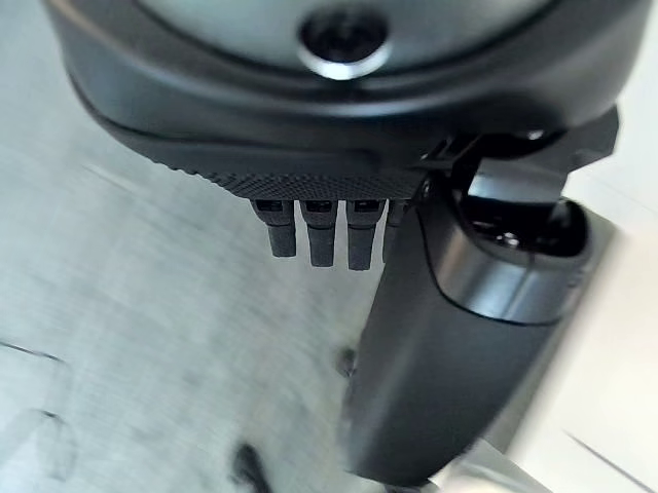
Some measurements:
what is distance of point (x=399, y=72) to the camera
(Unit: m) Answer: around 0.048m
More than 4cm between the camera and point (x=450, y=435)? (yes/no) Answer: yes
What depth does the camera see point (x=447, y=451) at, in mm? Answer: around 81mm
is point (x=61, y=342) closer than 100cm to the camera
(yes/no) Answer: yes
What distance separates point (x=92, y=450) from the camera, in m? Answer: around 0.699m
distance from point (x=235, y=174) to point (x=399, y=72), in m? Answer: around 0.042m
